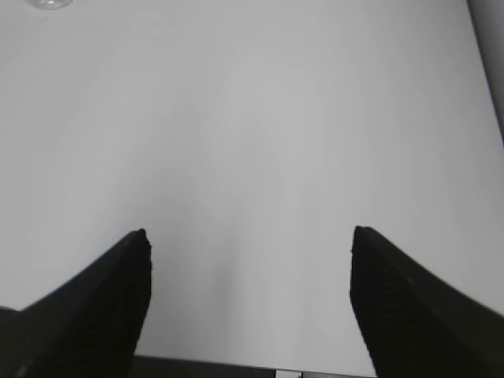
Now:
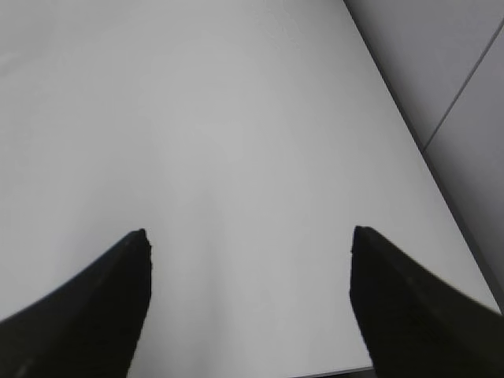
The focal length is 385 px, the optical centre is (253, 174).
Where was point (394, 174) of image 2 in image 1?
[485, 193]
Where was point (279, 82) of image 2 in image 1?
[377, 63]
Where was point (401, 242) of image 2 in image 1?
[475, 270]
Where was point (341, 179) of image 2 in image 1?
[423, 186]
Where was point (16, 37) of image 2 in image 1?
out of view
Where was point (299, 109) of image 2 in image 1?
[392, 98]
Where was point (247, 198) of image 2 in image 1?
[316, 185]
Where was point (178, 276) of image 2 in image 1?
[232, 250]
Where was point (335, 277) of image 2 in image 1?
hidden
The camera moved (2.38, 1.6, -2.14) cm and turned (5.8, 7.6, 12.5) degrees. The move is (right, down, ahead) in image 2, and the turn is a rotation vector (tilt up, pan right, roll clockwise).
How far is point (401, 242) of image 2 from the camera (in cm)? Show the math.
In image 1: (475, 270)
Lens distortion: small
Without the rotation = (475, 270) rotated by (-5.8, -7.6, -12.5) degrees = (434, 261)
Parallax in x = 434 − 401 = 33 px
Pixels from centre = 434 − 253 = 181 px
Depth = (focal length × move right − pixels from centre × move ahead) ÷ parallax = (385 × 2.38 − 181 × (-2.14)) ÷ 33 = (916.3 − (-387.34)) ÷ 33 = 1303.64 ÷ 33 = 39.5 cm
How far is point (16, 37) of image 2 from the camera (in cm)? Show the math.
In image 1: out of view, so can't triangulate
Estimated depth ≈ 51.9 cm
